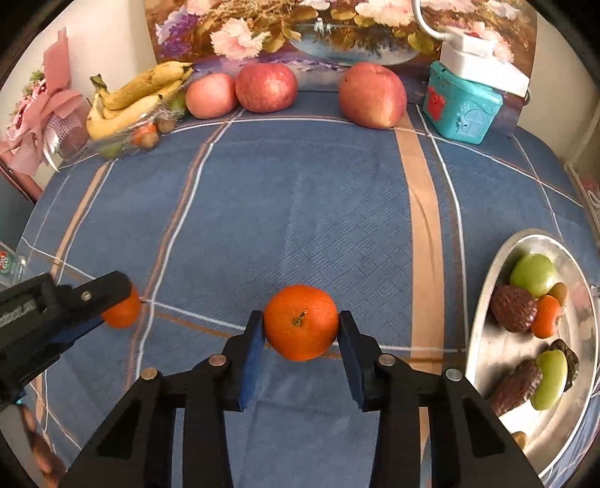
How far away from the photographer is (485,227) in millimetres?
146

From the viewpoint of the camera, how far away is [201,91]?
209 mm

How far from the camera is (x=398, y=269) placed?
0.475 feet

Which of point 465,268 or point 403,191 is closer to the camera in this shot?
point 465,268

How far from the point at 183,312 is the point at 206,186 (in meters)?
0.11

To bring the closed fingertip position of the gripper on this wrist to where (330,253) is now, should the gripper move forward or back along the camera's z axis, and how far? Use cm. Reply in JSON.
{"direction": "forward", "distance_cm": 2.5}

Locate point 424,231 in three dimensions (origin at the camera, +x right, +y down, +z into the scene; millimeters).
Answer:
(92, -19, 151)

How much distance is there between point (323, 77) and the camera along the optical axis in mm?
237

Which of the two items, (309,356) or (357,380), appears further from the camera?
(309,356)

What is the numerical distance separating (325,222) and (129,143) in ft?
0.97

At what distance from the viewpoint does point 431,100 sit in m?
0.19

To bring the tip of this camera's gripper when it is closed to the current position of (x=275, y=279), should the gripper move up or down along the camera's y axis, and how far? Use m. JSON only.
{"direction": "up", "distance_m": 0.022}

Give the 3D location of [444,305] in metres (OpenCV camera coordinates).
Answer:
(0.099, 0.032, 0.132)

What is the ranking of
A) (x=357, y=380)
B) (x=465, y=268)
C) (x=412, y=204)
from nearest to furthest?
(x=357, y=380) → (x=465, y=268) → (x=412, y=204)

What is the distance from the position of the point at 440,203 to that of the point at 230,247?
0.553ft

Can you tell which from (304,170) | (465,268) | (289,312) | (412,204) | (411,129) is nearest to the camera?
(289,312)

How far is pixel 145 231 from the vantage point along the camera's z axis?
0.590 ft

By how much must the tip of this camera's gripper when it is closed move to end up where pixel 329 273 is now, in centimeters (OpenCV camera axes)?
(1.9, -2.6, 2.0)

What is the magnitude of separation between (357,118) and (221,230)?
0.17 m

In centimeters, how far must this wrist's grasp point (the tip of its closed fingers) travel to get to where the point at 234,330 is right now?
4.5

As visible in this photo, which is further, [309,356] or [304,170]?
[304,170]

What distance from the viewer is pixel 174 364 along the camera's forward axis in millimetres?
132

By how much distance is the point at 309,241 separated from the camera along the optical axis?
0.16m

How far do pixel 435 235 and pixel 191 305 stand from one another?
0.18m

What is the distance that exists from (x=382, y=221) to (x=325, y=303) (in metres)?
0.09

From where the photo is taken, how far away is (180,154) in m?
0.22

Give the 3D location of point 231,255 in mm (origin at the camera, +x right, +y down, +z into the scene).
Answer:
(-49, -2, 161)
